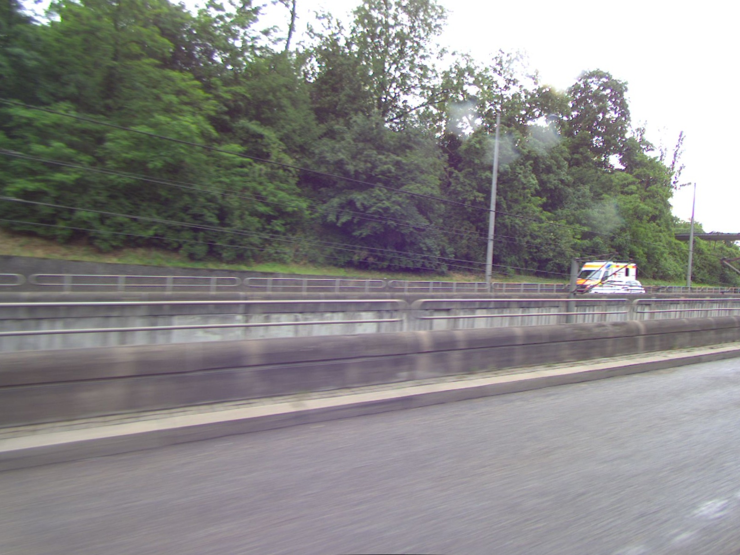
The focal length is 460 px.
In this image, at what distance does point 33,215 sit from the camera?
19706mm

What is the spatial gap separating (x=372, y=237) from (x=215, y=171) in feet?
30.9

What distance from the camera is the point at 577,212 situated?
3923cm

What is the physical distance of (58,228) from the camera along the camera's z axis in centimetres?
1978

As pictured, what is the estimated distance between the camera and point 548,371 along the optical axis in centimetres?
656

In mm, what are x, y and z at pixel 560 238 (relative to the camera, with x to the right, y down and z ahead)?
(14841, -2921, 34753)

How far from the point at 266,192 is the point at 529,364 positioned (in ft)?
67.4

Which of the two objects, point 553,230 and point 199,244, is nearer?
point 199,244

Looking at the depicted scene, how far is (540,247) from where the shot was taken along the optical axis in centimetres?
3536

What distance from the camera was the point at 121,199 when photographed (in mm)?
20964

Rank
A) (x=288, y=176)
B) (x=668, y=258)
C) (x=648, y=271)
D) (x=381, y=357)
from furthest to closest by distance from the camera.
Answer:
(x=668, y=258)
(x=648, y=271)
(x=288, y=176)
(x=381, y=357)

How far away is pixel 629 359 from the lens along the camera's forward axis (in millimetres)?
7681

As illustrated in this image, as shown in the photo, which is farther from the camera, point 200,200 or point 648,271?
point 648,271

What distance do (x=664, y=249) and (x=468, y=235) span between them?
37.4m

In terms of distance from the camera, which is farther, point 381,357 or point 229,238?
point 229,238

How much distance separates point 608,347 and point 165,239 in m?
20.3

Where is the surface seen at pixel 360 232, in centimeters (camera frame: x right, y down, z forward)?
(-50, -245, 2590)

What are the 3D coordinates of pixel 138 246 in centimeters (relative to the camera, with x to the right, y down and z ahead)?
(-1055, -137, 2150)

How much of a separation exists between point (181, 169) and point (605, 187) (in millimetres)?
44019

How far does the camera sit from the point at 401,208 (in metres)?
25.9

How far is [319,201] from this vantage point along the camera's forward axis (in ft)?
97.1

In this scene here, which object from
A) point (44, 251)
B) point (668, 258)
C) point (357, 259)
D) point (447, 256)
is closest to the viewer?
point (44, 251)

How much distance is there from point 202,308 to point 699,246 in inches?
2470
